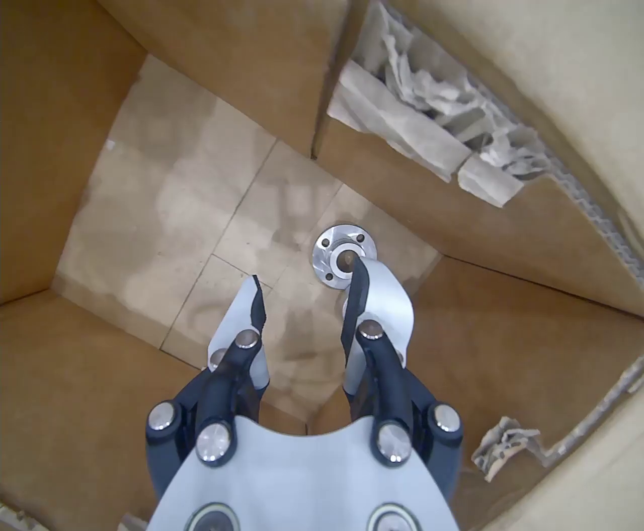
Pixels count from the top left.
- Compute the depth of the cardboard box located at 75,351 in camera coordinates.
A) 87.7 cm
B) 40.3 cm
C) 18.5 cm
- C)
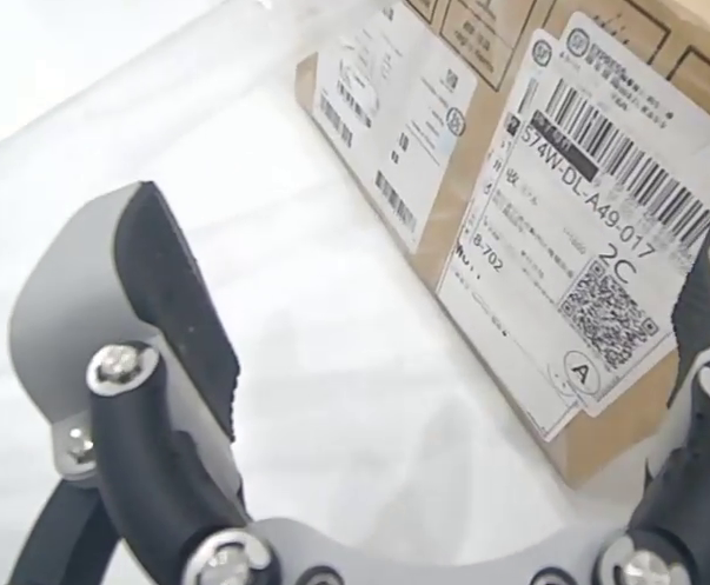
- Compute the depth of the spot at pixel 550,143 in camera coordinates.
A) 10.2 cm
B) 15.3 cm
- B)
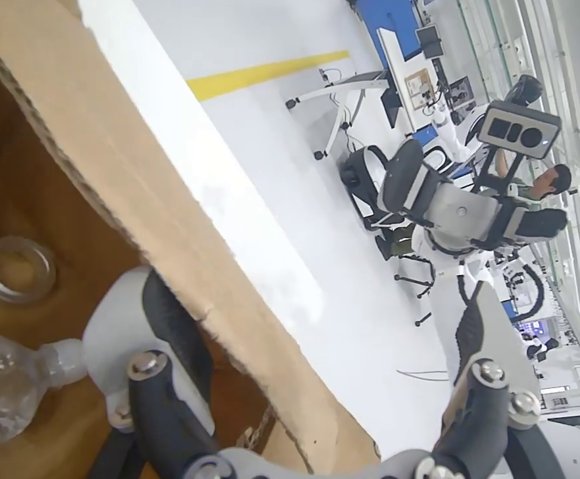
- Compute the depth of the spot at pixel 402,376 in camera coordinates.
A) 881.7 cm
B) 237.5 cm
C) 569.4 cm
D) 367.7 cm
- B)
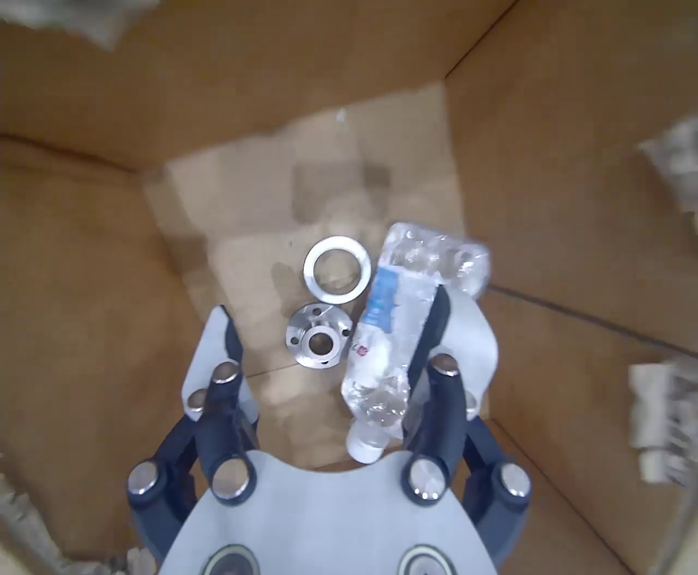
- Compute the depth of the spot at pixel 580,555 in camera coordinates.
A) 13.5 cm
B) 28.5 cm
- A)
